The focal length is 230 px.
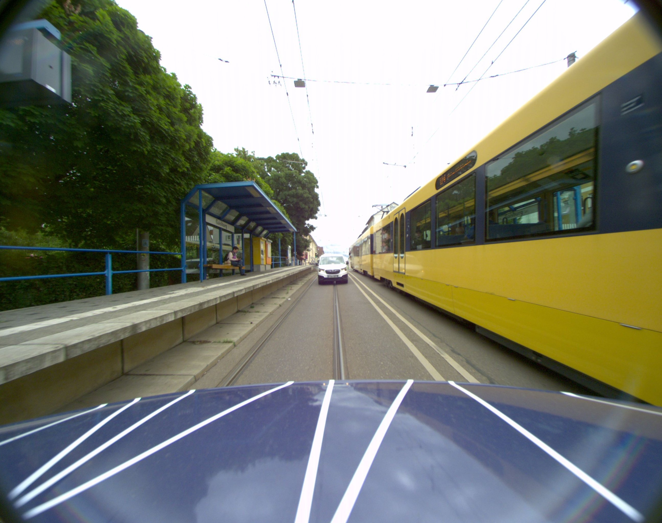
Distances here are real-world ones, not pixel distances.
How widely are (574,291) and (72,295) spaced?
10547mm

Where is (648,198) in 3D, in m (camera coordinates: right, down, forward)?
(2.20, -0.45, 1.62)

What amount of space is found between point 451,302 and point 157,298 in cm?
615

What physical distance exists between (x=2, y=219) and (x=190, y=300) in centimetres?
417

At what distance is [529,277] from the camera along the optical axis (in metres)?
2.62

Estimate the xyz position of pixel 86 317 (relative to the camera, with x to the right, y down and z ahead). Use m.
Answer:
(-3.73, 0.81, 3.53)

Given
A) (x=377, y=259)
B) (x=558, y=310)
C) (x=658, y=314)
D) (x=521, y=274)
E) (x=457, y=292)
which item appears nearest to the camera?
(x=658, y=314)

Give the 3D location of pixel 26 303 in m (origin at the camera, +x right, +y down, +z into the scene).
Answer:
(-7.47, 0.96, 5.68)

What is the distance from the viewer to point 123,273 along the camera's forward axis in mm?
8286

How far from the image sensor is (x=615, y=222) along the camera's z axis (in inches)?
71.1

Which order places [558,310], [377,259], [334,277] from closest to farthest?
1. [558,310]
2. [377,259]
3. [334,277]

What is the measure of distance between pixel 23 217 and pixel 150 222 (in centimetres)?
229

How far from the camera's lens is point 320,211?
3632 centimetres

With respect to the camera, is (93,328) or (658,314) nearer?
(658,314)

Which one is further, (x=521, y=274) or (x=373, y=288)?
(x=373, y=288)

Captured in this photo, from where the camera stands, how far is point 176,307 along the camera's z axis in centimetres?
400

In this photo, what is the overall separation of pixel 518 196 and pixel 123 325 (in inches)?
304

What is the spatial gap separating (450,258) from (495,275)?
3.95 ft

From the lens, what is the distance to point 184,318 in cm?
327

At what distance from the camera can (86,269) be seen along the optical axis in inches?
285

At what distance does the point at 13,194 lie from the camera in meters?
4.35

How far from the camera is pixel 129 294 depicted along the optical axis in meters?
8.46
